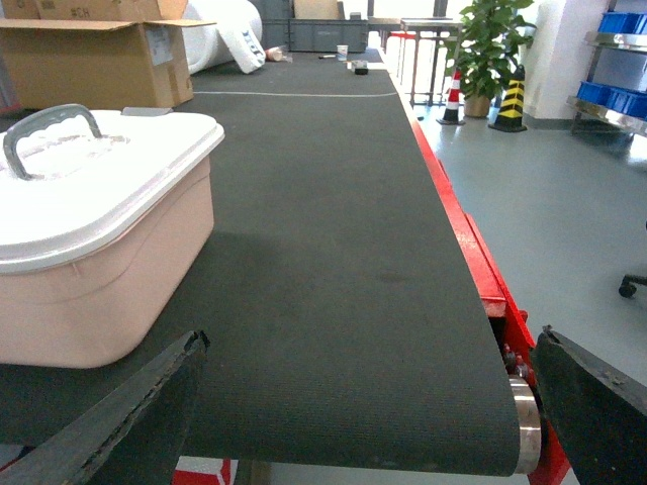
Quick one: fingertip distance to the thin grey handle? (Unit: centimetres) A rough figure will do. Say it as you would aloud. Forty-two centimetres
